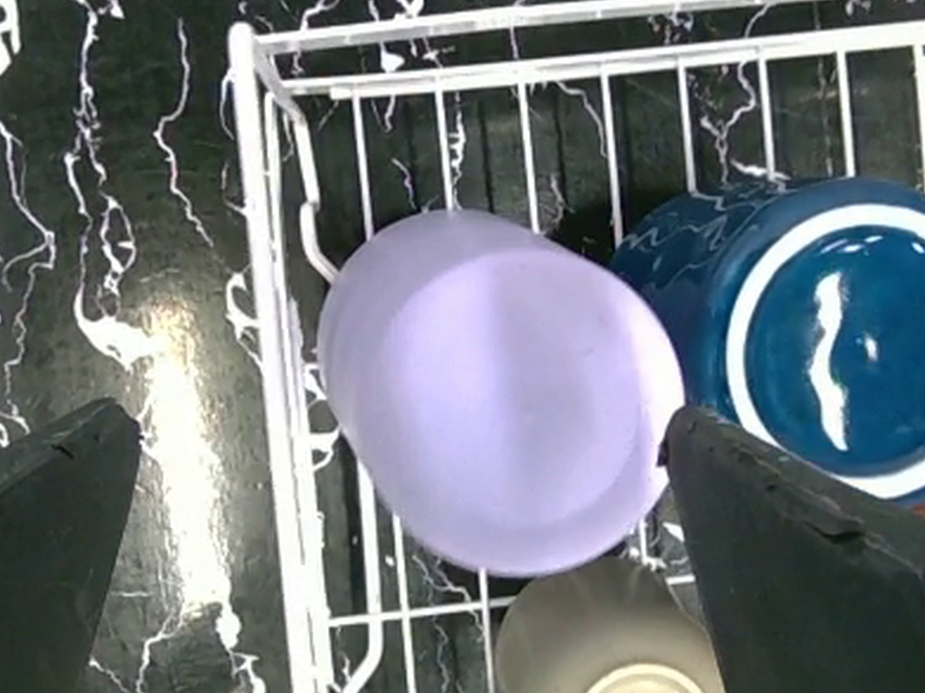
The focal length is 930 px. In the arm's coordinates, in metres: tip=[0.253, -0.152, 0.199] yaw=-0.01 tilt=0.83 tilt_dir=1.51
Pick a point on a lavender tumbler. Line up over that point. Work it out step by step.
Lavender tumbler: pixel (497, 389)
Where the gripper would land: (400, 401)
Offset right in the picture ≈ 0.018 m
Offset up in the picture ≈ 0.003 m
Picture right, in the arm's axes = (cos(yaw), sin(yaw)) = (cos(-0.01), sin(-0.01)) = (1.000, -0.010)
Picture up, in the arm's axes = (-sin(yaw), cos(yaw)) = (0.010, 1.000)
Move = offset right * picture right + offset up * picture up = 0.018 * (1.000, -0.010) + 0.003 * (0.010, 1.000) = (0.018, 0.003) m
Goal = tip + move = (0.253, -0.152) + (0.018, 0.003) = (0.271, -0.149) m
Distance to move = sqrt(0.018^2 + 0.003^2) = 0.018 m
Lined up already (within 0.02 m)? 0.018 < 0.02, so yes
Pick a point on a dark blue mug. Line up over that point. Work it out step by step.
Dark blue mug: pixel (841, 334)
Where the gripper would land: (400, 401)
Offset right in the picture ≈ 0.107 m
Offset up in the picture ≈ 0.010 m
Picture right, in the arm's axes = (cos(yaw), sin(yaw)) = (cos(-0.01), sin(-0.01)) = (1.000, -0.010)
Picture up, in the arm's axes = (-sin(yaw), cos(yaw)) = (0.010, 1.000)
Move = offset right * picture right + offset up * picture up = 0.107 * (1.000, -0.010) + 0.010 * (0.010, 1.000) = (0.107, 0.009) m
Goal = tip + move = (0.253, -0.152) + (0.107, 0.009) = (0.360, -0.143) m
Distance to move = sqrt(0.107^2 + 0.009^2) = 0.107 m
Lined up already (within 0.02 m)? 0.107 >= 0.02, so no
